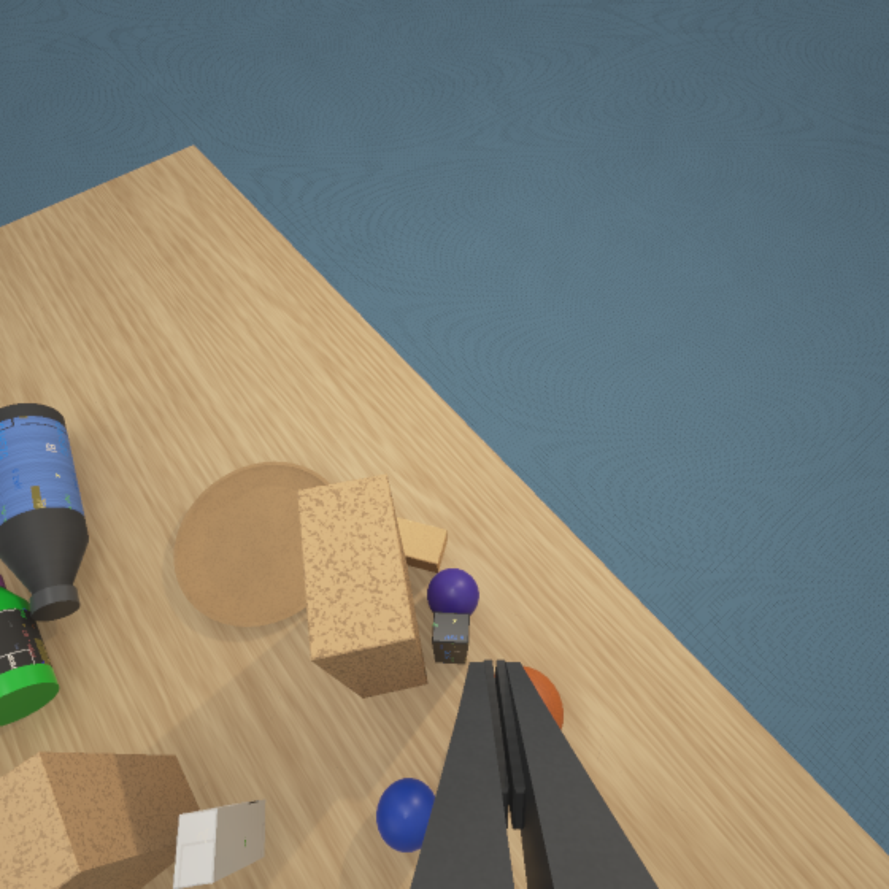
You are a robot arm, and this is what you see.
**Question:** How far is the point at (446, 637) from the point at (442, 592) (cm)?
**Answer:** 6.1 centimetres

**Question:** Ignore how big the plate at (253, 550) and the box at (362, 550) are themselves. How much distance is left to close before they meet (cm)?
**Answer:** 1.0 centimetres

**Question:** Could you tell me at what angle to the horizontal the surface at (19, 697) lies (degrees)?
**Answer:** 89°

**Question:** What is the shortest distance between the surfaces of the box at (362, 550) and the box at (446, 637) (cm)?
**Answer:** 0.8 centimetres

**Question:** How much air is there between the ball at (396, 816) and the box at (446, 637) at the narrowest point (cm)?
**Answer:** 7.5 centimetres

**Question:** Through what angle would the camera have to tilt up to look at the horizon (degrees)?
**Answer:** 60°

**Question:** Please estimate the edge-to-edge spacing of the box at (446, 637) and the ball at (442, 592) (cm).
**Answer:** 0.8 centimetres

